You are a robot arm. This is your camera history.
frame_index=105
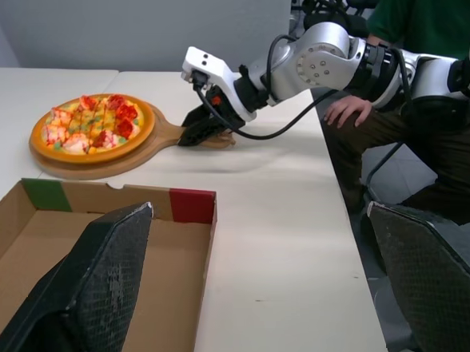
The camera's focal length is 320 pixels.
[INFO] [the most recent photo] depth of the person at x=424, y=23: 85.9 cm
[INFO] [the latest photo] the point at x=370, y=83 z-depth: 34.3 cm
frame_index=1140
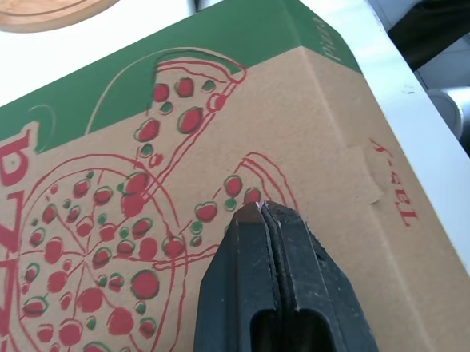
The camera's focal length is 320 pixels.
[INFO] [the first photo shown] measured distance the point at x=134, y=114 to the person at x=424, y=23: 84.3 cm
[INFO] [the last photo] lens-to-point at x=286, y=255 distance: 6.8 cm
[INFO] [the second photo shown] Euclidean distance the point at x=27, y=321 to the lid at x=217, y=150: 9.7 cm
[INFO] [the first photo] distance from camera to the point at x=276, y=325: 25.9 cm
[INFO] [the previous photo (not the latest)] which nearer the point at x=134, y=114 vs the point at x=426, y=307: The point at x=426, y=307
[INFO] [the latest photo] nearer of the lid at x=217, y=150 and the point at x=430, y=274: The point at x=430, y=274
